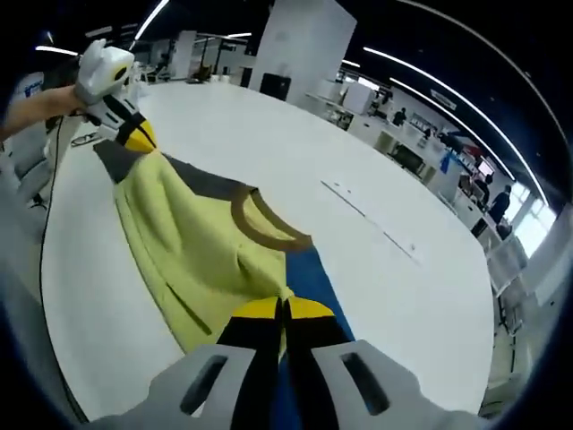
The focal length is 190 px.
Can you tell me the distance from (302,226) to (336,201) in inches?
4.74

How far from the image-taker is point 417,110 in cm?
435.3

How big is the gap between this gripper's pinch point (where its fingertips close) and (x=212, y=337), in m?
0.097

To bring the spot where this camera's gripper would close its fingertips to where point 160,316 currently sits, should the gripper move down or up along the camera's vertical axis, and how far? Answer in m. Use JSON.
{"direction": "down", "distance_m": 0.047}

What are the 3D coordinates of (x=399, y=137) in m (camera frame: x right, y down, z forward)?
(1.319, -0.880, 1.734)

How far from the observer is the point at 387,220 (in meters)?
0.381

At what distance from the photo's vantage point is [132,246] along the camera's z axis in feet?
0.576

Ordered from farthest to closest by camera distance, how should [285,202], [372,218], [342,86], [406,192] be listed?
[342,86]
[406,192]
[372,218]
[285,202]

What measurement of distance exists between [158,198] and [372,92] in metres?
2.455

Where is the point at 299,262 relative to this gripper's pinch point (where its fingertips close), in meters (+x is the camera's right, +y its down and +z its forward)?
(0.009, 0.006, 0.112)

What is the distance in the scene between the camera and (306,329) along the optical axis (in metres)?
0.073

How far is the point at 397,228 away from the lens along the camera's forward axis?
371 millimetres

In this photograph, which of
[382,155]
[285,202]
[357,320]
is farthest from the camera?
[382,155]

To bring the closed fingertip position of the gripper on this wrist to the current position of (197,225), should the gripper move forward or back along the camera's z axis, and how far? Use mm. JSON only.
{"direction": "forward", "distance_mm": 57}

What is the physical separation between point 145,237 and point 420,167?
3.263m

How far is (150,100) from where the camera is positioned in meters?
0.623

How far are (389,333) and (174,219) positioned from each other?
0.311m

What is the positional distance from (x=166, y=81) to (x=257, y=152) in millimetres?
6088

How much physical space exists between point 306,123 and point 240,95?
19.33 inches

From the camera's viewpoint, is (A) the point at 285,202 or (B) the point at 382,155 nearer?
(A) the point at 285,202

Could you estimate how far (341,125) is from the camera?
2540mm

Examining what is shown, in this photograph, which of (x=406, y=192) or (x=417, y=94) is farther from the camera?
(x=417, y=94)

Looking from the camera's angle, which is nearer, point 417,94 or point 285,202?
point 285,202

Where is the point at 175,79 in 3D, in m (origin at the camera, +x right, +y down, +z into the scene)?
(-3.247, -4.083, 3.910)

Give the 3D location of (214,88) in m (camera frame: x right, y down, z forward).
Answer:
(-0.472, -0.862, 1.017)

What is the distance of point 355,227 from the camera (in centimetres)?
33.3

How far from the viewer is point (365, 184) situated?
48.2cm
